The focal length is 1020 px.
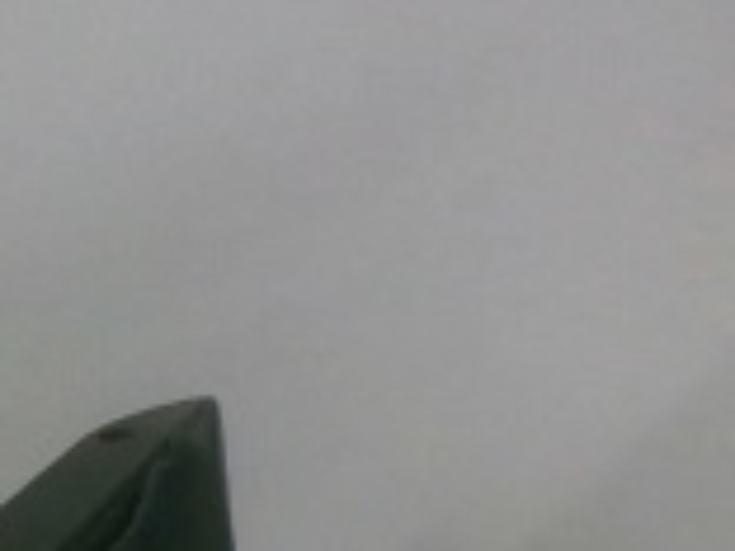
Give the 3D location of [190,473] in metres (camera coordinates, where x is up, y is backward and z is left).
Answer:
(-0.017, -0.088, 0.015)

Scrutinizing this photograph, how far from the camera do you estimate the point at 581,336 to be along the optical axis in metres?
0.154

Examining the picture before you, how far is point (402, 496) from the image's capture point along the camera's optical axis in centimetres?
13.9

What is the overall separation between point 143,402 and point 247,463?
0.70 inches

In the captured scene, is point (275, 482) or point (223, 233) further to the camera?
point (223, 233)

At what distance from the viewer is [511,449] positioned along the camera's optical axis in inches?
5.62

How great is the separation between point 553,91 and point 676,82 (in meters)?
0.024

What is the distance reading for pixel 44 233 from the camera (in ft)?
0.548

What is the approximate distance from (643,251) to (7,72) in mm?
112

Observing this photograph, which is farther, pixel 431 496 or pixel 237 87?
pixel 237 87

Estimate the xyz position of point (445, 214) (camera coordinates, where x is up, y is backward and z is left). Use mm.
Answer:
(10, -170, -13)

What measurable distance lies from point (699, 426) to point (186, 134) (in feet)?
0.320

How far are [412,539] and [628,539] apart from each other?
0.030 meters

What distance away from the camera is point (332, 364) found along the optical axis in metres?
0.152

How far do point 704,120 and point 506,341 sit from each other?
6.3 centimetres

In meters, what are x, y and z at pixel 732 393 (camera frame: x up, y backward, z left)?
(-0.018, -0.148, -0.055)

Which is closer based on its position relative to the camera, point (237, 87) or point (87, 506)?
point (87, 506)

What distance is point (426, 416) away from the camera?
14.6cm

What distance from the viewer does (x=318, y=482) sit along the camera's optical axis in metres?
0.140

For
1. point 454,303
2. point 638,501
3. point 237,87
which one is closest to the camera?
point 638,501

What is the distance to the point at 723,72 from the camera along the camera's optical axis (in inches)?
7.54

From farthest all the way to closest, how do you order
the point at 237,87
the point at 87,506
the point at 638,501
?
the point at 237,87 > the point at 638,501 > the point at 87,506

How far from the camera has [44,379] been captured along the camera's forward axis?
15.1 cm
